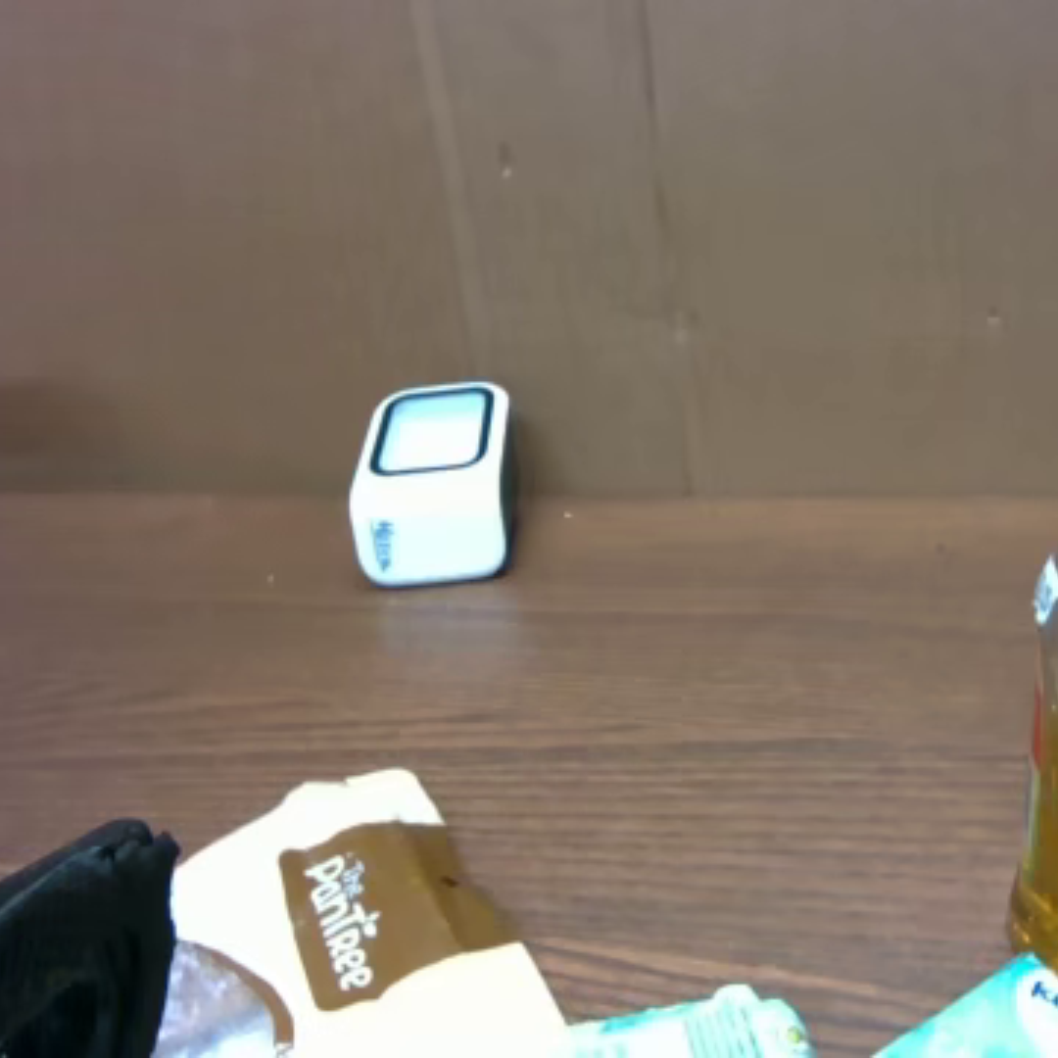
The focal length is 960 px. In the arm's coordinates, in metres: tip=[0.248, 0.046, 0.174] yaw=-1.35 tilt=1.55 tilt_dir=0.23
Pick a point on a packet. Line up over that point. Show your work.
Packet: at (351, 956)
Spot straight below the gripper: below the image
Gap right in the image ≈ -0.120 m
Gap up in the image ≈ 0.141 m
Image right, in the arm's axes = (cos(yaw), sin(yaw)) = (cos(-1.35), sin(-1.35)) = (0.219, -0.976)
Image up, in the arm's axes = (-sin(yaw), cos(yaw)) = (0.976, 0.219)
Move = gap right × image right + gap up × image up = -0.120 × (0.219, -0.976) + 0.141 × (0.976, 0.219) = (0.111, 0.148) m
New position = tip + move = (0.248, 0.046) + (0.111, 0.148) = (0.359, 0.194) m
Length of the move = √(0.111² + 0.148²) = 0.185 m
Already lined up (within 0.02 m)? 0.185 ≥ 0.02, so no
